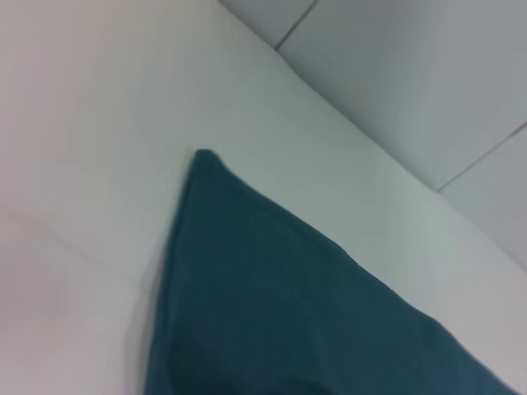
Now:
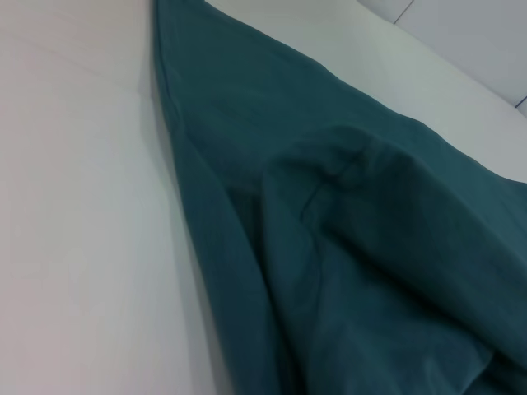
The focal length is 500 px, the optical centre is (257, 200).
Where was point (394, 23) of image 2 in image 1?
[437, 191]
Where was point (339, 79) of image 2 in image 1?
[359, 263]
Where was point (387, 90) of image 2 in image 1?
[410, 275]
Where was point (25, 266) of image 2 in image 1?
out of view
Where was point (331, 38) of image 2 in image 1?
[363, 210]
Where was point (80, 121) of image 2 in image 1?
[62, 325]
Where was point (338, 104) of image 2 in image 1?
[351, 294]
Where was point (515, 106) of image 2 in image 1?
out of view
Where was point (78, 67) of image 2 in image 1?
[84, 257]
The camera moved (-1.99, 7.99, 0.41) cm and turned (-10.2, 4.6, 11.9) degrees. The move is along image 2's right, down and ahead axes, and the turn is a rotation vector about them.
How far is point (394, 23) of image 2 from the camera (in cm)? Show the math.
Match in image 1: (437, 191)
Lens distortion: small
With the camera's turn undone = (437, 191) rotated by (10.2, -4.6, -11.9) degrees = (382, 69)
Shift in y = 69 - 23 = 46 px
Pixels from centre = 69 - 200 = -131 px
Depth = (focal length * move down - pixels from centre * move ahead) / shift = (500 * 7.99 - (-131) * 0.41) / 46 = (3995 - (-53.71)) / 46 = 4048.71 / 46 = 88.0 cm
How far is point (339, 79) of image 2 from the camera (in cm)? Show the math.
Match in image 1: (359, 263)
Lens distortion: small
With the camera's turn undone = (359, 263) rotated by (10.2, -4.6, -11.9) degrees = (319, 156)
Shift in y = 156 - 79 = 77 px
Pixels from centre = 156 - 200 = -44 px
Depth = (focal length * move down - pixels from centre * move ahead) / shift = (500 * 7.99 - (-44) * 0.41) / 77 = (3995 - (-18.04)) / 77 = 4013.04 / 77 = 52.1 cm
